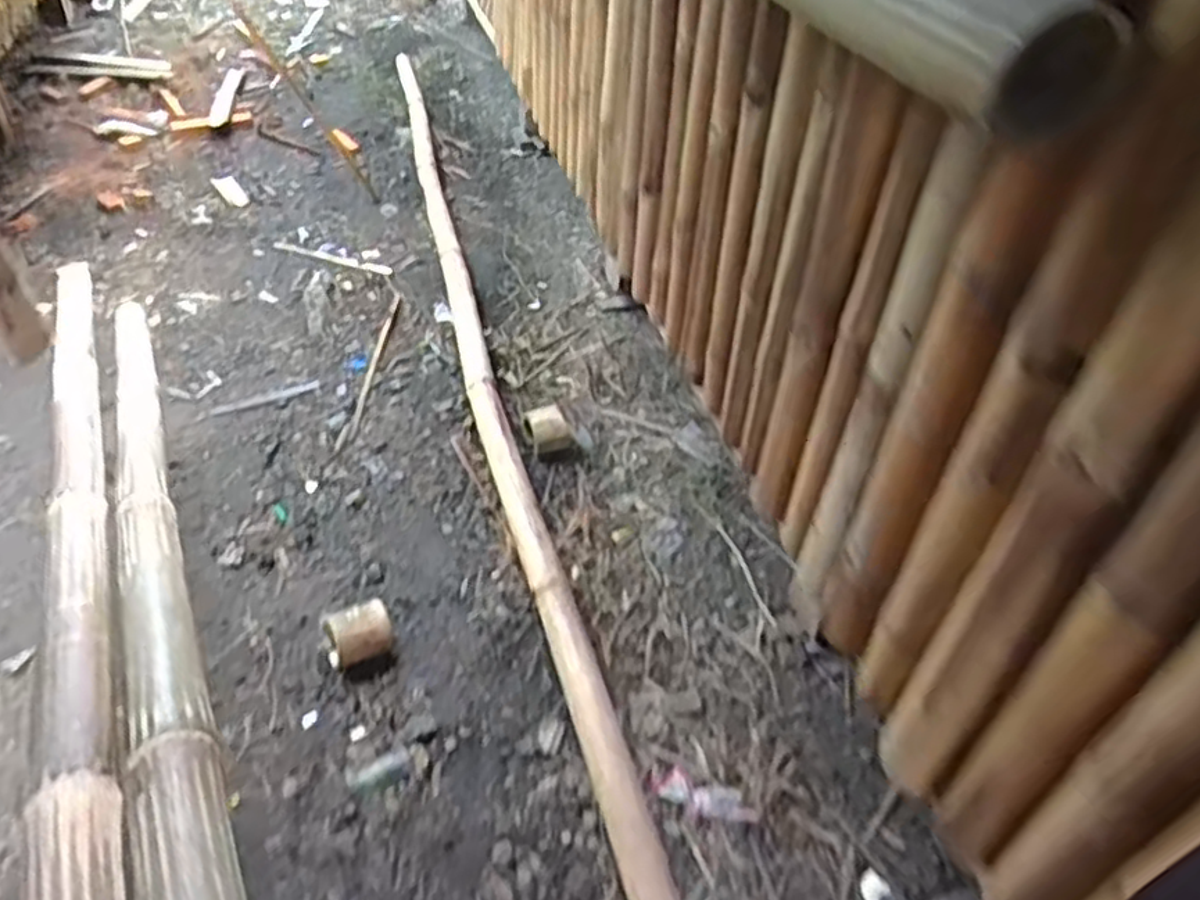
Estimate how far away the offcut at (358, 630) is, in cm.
151.2
